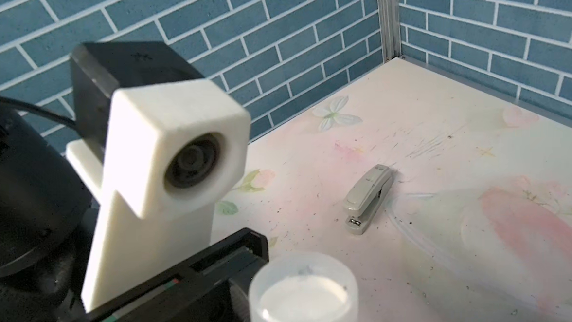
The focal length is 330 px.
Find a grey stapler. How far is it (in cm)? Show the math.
Pixel: (366, 196)
Opposite edges: (347, 228), (384, 165)
Size in the image = sqrt((384 - 347)^2 + (228 - 165)^2) = 73 px
Actual size: about 10.2 cm
Distance from the camera = focal length * actual size / size in the image = 330 * 10.2 / 73 = 46.1 cm
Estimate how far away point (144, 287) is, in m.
0.127
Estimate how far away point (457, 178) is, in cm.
48.3
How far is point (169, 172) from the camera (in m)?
0.085
